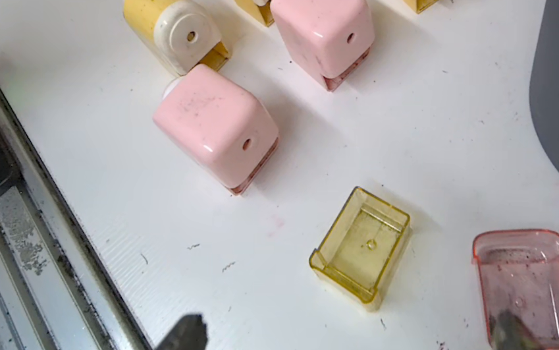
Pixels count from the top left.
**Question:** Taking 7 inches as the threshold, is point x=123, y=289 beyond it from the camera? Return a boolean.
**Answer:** True

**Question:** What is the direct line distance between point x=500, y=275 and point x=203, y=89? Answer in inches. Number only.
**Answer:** 9.0

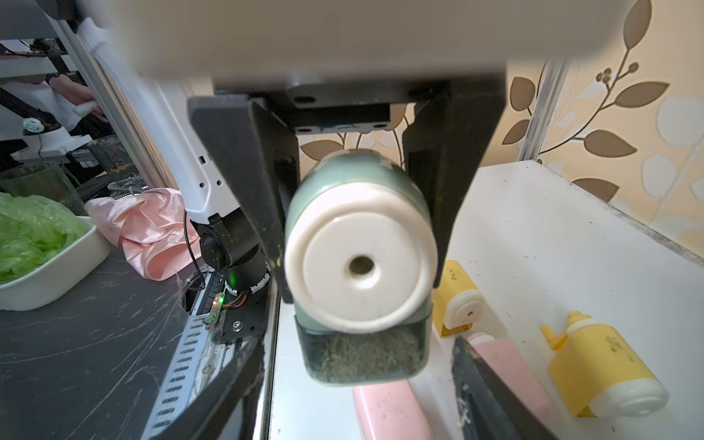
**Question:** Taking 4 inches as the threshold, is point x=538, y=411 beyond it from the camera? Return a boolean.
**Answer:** True

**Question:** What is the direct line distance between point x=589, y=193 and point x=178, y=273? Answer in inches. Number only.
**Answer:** 34.3

